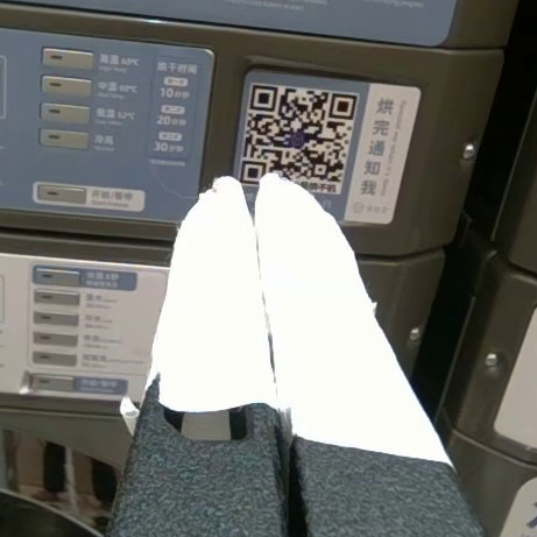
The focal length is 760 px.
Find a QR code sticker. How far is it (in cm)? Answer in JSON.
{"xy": [297, 125], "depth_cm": 43.6}
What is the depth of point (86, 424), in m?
0.523
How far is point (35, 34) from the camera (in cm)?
40.5
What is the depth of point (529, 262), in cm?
47.9
